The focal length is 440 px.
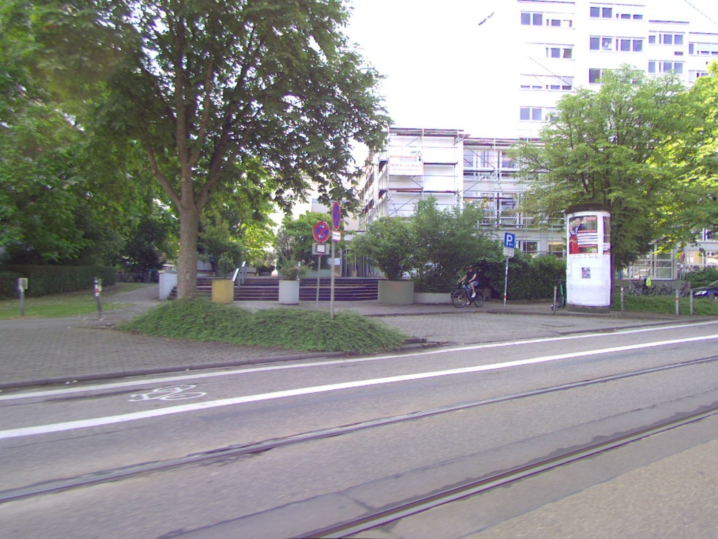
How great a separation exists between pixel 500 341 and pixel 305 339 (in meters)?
4.63

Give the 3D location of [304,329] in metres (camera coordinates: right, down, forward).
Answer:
(-1.29, 1.33, 10.23)

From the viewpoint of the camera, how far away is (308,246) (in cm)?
2896

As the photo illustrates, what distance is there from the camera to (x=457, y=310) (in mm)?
17288

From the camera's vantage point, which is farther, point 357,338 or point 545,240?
point 545,240

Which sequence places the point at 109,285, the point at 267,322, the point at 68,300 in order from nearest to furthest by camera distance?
the point at 267,322 → the point at 68,300 → the point at 109,285

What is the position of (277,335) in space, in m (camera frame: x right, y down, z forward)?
(-1.87, 1.45, 10.01)

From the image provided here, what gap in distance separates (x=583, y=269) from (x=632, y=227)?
422cm

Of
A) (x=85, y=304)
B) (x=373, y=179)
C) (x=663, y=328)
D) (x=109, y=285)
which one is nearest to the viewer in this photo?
(x=373, y=179)

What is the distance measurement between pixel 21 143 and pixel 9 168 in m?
1.42

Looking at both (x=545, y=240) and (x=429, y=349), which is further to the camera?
(x=545, y=240)

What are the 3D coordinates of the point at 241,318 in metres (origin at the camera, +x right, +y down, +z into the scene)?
(-2.88, 1.15, 10.69)

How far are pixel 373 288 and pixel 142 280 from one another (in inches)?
593

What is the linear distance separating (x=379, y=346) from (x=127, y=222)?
67.3ft

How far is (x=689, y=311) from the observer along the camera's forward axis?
1965 centimetres

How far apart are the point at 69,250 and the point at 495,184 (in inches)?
1179

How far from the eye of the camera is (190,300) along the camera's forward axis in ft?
59.2

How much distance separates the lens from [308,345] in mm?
9187

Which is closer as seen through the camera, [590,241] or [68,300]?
[68,300]

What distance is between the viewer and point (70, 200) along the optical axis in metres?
18.5

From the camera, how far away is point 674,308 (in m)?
20.2

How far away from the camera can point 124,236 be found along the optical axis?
23.4 metres

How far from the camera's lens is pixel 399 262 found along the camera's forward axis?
21.0 metres
